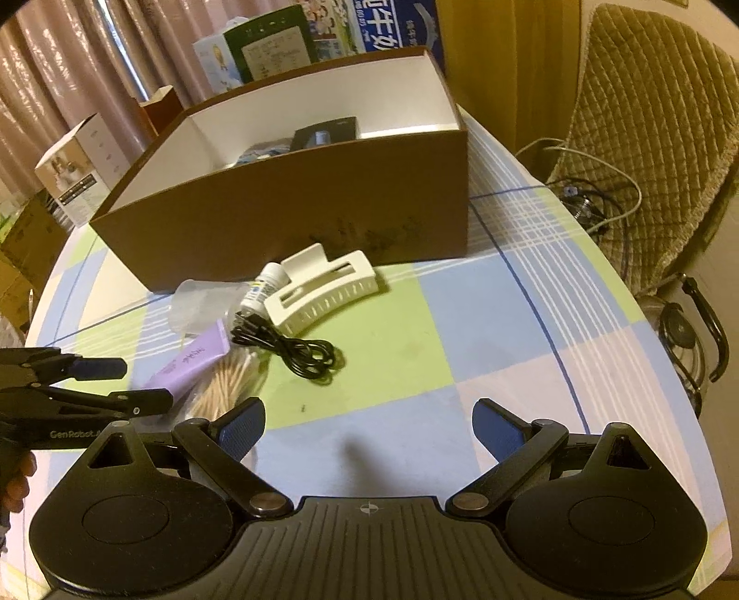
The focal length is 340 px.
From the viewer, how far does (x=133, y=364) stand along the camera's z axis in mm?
293

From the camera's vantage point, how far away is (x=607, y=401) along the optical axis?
0.18 m

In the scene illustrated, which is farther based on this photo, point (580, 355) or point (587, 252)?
point (587, 252)

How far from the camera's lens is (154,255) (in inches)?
11.15

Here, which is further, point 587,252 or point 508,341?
point 587,252

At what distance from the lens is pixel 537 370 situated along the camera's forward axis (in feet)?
0.69

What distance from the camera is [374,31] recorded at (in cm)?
39.5

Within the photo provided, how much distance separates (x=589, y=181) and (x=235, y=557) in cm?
92.2

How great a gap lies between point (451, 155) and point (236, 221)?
0.546 feet

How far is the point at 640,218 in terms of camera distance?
0.53 m

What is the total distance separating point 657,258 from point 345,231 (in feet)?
2.09

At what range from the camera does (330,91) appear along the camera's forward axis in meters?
0.36

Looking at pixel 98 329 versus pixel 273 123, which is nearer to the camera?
pixel 98 329

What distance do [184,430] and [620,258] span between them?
0.81 metres

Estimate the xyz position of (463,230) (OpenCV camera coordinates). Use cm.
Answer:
(7.1, -6.8, 25.0)

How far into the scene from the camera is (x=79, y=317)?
362 mm

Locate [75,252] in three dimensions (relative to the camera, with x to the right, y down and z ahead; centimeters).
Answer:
(-55.7, -12.9, 47.3)
